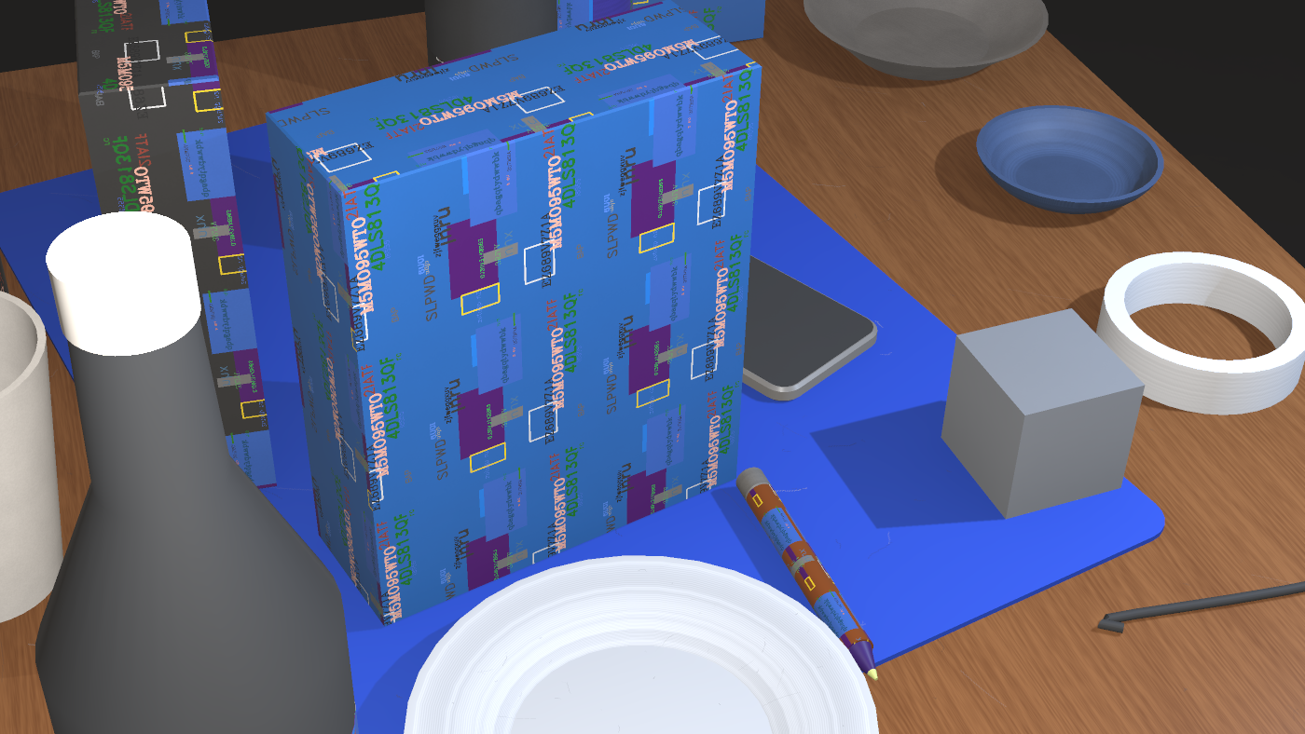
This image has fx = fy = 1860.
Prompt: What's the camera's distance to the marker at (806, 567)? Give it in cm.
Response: Roughly 73.2 cm.

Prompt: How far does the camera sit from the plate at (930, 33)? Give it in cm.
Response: Roughly 110.7 cm from the viewpoint.

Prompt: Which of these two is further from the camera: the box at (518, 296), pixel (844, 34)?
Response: Pixel (844, 34) is farther.

